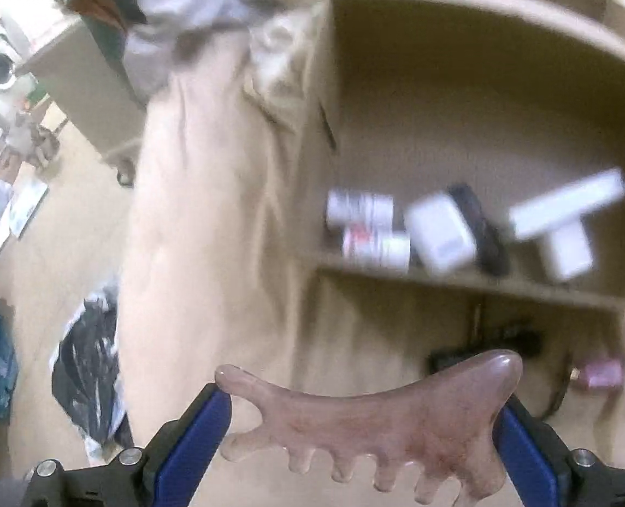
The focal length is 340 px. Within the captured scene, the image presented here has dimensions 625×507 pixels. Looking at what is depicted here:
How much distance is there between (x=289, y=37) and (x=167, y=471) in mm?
399

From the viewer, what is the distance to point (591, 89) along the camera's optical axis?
19.3cm

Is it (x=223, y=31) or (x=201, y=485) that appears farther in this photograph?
(x=223, y=31)

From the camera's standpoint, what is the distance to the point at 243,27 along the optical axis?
44.7cm

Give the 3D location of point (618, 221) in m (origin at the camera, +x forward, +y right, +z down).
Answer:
(0.215, 0.277, -0.041)

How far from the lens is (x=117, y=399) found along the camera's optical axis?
0.524 m

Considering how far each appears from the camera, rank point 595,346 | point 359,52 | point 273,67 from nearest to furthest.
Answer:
point 595,346 → point 359,52 → point 273,67

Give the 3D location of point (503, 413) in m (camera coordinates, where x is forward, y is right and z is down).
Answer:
(0.081, 0.057, 0.048)

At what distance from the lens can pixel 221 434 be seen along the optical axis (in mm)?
99

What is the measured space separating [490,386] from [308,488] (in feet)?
0.554

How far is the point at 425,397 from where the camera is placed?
8.8cm

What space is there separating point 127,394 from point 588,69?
0.468m

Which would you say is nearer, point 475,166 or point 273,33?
point 475,166

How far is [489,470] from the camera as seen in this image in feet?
0.264

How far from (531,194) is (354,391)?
0.215 m

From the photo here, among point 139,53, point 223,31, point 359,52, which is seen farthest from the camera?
point 223,31

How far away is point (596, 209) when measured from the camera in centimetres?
22.2

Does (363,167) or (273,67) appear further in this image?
(273,67)

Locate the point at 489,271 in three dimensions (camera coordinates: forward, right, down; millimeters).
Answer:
(233, 135, 12)

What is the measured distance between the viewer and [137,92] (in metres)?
0.422

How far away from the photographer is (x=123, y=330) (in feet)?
0.875

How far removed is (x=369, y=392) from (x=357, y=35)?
0.881 feet

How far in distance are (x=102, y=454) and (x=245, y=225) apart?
1.858 ft
